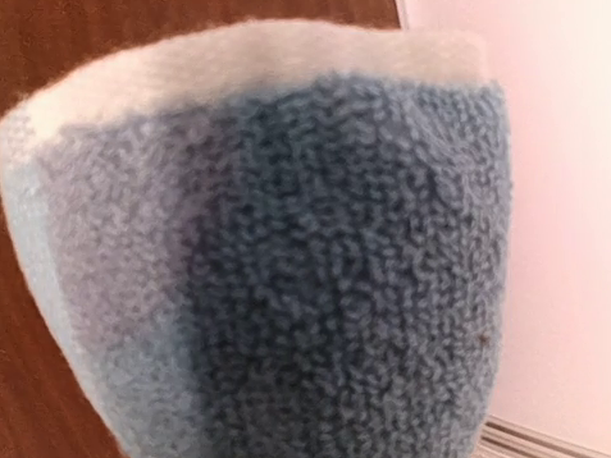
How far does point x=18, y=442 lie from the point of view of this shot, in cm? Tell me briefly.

I'd say 19.9 centimetres.

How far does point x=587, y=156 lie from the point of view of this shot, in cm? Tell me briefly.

I'd say 32.8 centimetres.

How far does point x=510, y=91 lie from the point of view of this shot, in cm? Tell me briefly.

I'd say 36.3 centimetres.

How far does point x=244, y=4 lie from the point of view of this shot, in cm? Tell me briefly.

I'd say 27.4 centimetres.

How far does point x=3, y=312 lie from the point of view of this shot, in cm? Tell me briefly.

I'd say 19.5 centimetres.

